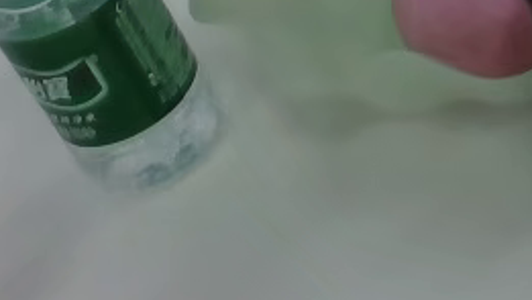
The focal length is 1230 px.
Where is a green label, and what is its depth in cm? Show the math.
Pixel: (107, 76)
Endpoints: (39, 103), (176, 27)
Apparent size = √((176 − 39)² + (103 − 27)²) = 157 px
Actual size ≈ 5.6 cm
Depth = focal length × actual size / apparent size = 1230 × 5.6 / 157 = 43.9 cm
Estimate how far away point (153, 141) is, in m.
0.458
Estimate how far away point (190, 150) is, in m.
0.469
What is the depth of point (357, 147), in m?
0.451
